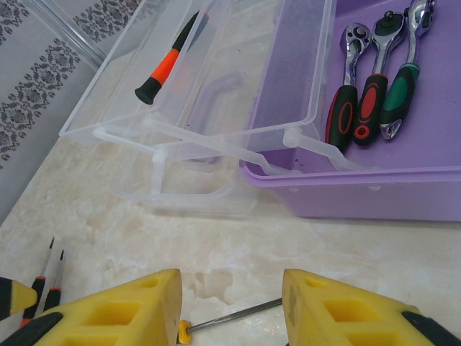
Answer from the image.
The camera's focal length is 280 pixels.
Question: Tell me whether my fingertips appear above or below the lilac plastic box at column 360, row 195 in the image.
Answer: In the image, the fingertips are below the lilac plastic box at column 360, row 195.

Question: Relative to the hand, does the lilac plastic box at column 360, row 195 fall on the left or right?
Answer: My answer: right.

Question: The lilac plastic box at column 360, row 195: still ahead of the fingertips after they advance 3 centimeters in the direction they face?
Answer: Yes.

